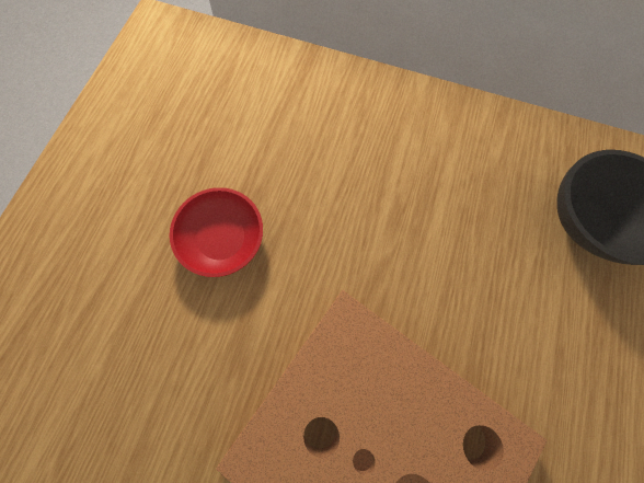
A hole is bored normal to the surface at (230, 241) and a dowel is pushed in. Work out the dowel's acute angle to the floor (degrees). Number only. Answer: 90
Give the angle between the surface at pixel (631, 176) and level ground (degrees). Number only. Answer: 64
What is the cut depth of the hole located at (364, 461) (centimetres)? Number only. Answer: 0.9
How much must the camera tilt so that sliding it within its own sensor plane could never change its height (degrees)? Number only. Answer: 16
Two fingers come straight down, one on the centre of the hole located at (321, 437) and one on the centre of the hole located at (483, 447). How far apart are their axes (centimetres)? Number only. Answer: 11.5
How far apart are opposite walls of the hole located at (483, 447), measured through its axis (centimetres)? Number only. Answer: 2.9
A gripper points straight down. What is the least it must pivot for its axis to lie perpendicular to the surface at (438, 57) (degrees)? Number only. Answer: 90
